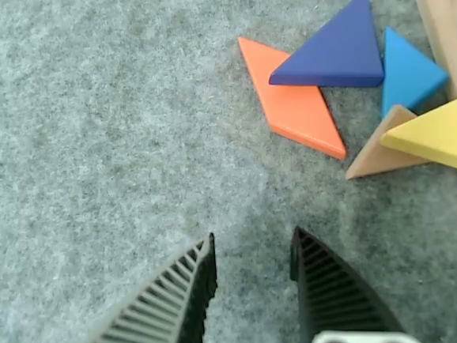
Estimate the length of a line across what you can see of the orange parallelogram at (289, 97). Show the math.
Real size: about 2.4 cm
Edges: (263, 110), (316, 86)
Size in the image = sqrt((316 - 263)^2 + (110 - 86)^2) = 58 px
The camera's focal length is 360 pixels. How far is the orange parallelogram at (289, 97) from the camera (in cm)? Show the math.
Distance = focal length * real size / size in the image = 360 * 2.4 / 58 = 14.9 cm
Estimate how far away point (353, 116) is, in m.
0.14
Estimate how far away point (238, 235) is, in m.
0.14
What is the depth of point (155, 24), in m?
0.16
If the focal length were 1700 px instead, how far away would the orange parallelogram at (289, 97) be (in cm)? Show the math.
Distance = focal length * real size / size in the image = 1700 * 2.4 / 58 = 70.3 cm
